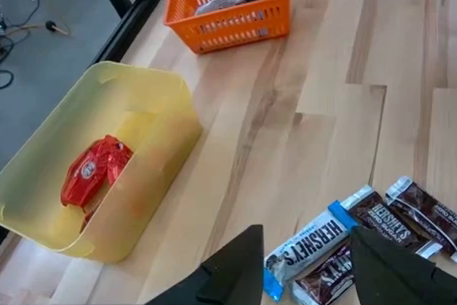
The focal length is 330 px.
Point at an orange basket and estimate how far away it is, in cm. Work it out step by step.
Location: (252, 22)
Edge pixels: (167, 26), (289, 26)
Span in pixels = 289 - 167 = 122 px
Real span ≈ 14.0 cm
Depth = focal length · real span / span in pixels = 330 · 14.0 / 122 = 37.9 cm
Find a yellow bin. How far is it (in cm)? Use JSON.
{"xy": [127, 102], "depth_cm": 37.7}
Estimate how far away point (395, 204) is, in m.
0.260
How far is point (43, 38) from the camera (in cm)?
223.4
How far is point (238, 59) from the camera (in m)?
0.398
